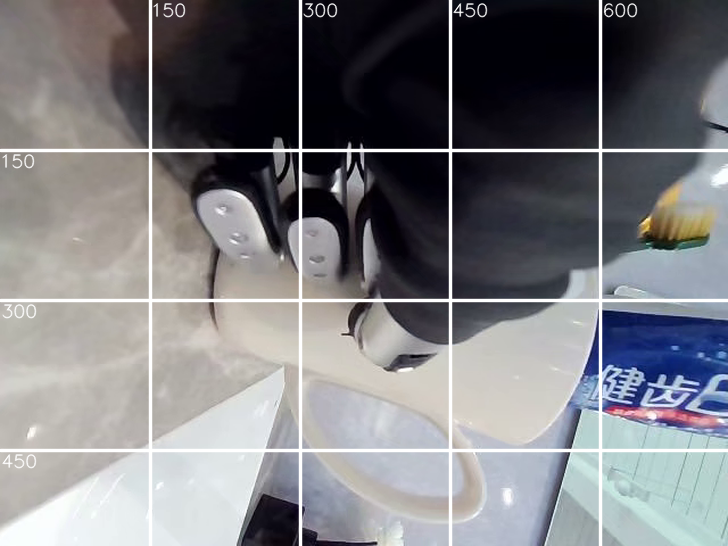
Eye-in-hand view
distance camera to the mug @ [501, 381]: 133 mm
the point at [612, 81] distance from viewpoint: 39 mm
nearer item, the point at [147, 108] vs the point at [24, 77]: the point at [24, 77]
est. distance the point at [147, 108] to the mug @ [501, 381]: 144 mm
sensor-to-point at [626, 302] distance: 197 mm
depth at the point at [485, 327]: 79 mm
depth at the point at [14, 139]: 71 mm
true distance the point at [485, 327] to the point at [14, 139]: 108 mm
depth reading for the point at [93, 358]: 96 mm
